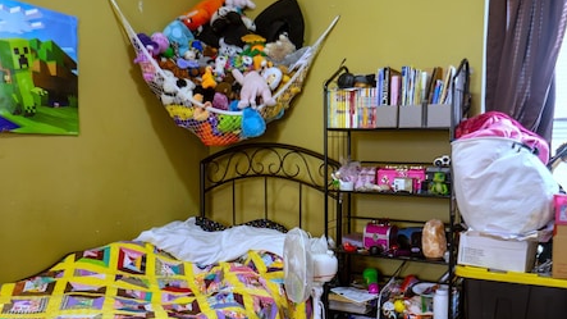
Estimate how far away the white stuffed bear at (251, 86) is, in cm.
296.9
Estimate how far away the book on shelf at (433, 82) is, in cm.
254.1
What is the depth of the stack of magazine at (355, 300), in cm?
275.4
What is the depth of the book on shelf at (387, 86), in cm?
262.1
